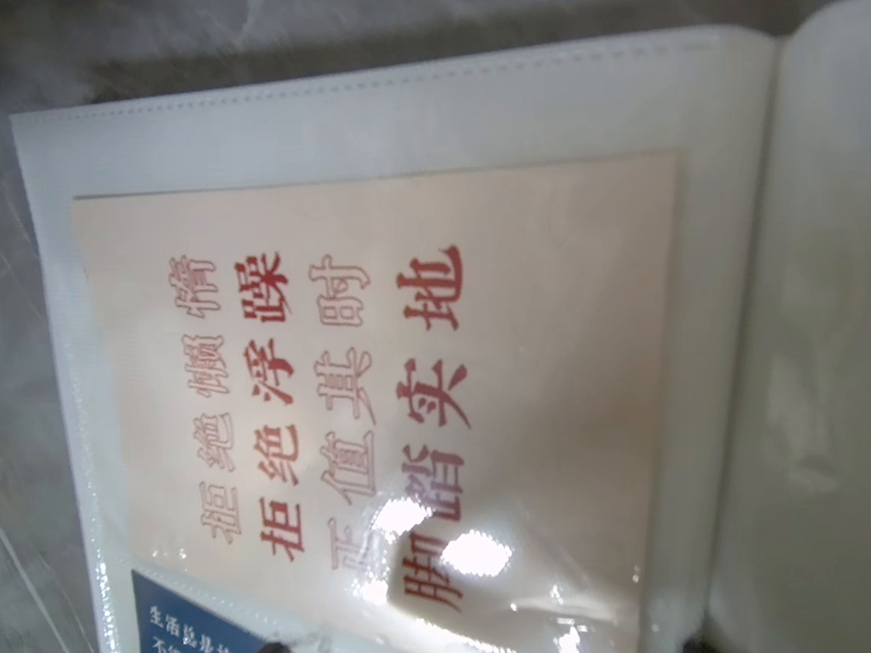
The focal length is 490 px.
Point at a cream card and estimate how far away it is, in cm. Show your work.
Location: (388, 351)
Endpoints: (374, 180), (411, 652)
Size in the image = sqrt((411 - 374)**2 + (652 - 180)**2) = 473 px
True size ~ 9.8 cm
Depth = focal length * true size / size in the image = 490 * 9.8 / 473 = 10.2 cm
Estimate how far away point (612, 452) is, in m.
0.085
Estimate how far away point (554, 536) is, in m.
0.093
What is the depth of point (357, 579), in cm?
11.6
